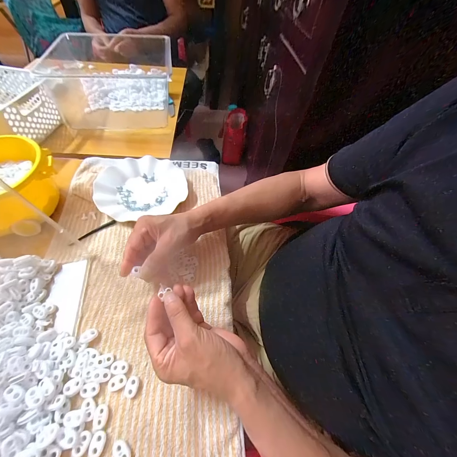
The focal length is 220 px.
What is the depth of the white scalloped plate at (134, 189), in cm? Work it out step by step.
Opposite edges: (92, 198), (186, 179)
Real size ≈ 20.6 cm
Apparent size = sqrt((186 - 92)^2 + (198 - 179)^2) = 96 px
Distance = focal length * real size / apparent size = 220 * 20.6 / 96 = 47.2 cm
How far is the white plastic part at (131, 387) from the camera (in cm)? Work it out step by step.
Opposite edges: (136, 376), (128, 398)
Real size ≈ 3.1 cm
Apparent size = sqrt((136 - 128)^2 + (398 - 376)^2) = 23 px
Distance = focal length * real size / apparent size = 220 * 3.1 / 23 = 29.7 cm
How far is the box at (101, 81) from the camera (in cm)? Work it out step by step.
Opposite edges: (29, 70), (172, 70)
Real size ≈ 40.8 cm
Apparent size = 172 - 29 = 143 px
Distance = focal length * real size / apparent size = 220 * 40.8 / 143 = 62.8 cm
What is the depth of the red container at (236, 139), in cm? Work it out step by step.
Opposite edges: (237, 107), (230, 165)
Real size ≈ 34.4 cm
Apparent size = sqrt((237 - 230)^2 + (165 - 107)^2) = 58 px
Distance = focal length * real size / apparent size = 220 * 34.4 / 58 = 130.5 cm
